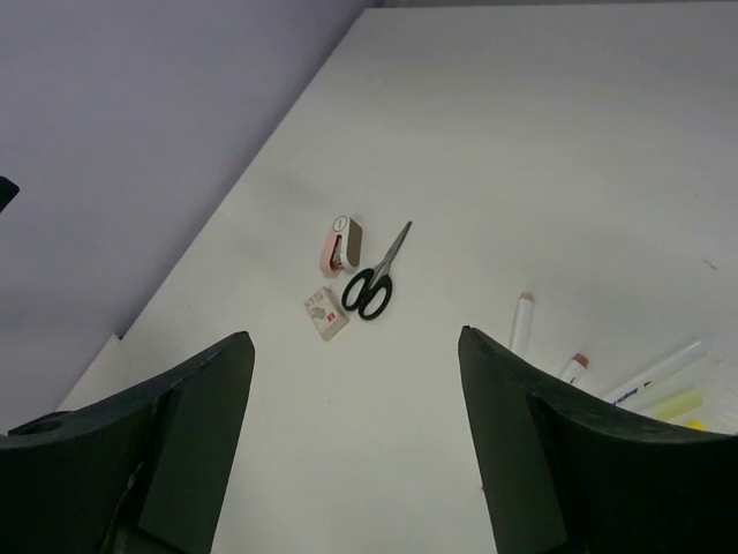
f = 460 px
<question>Judge whether the small pink-and-white gadget at (343, 245) lies more than 100 centimeters away from the camera.</question>
<answer>Nope</answer>
<question>The tiny pale block at (325, 313) or the spot at pixel (306, 180): which one is nearer the camera?</question>
<answer>The tiny pale block at (325, 313)</answer>
<question>For this image, determine the depth of the spot at pixel (366, 163).</question>
<answer>59.1 centimeters</answer>
<question>Work out how far the spot at pixel (182, 515) is from the camera's viewpoint.</question>
<answer>9.3 centimeters</answer>
<question>How far is the spot at pixel (81, 493) from me, looking through this camera?</question>
<answer>6.1 centimeters</answer>
<question>Can you measure the tiny pale block at (325, 313) to the spot at pixel (488, 172)?</question>
<answer>22.6 centimeters</answer>
<question>I need to know if the spot at pixel (370, 264) is closer than 29 centimeters to the camera.</question>
<answer>Nope</answer>
<question>Depth estimate for the spot at pixel (488, 211), please.</question>
<answer>44.6 centimeters</answer>
